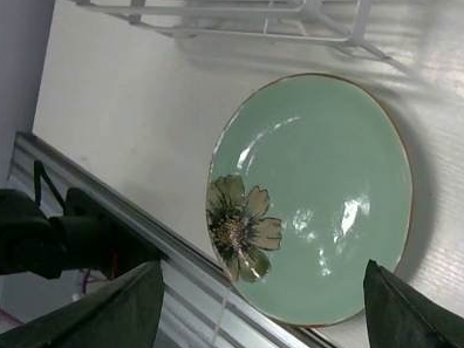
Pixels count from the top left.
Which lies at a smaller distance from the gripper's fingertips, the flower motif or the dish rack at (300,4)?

dish rack

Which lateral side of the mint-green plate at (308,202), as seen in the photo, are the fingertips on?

left

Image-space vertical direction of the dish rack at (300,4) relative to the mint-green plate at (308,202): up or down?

up

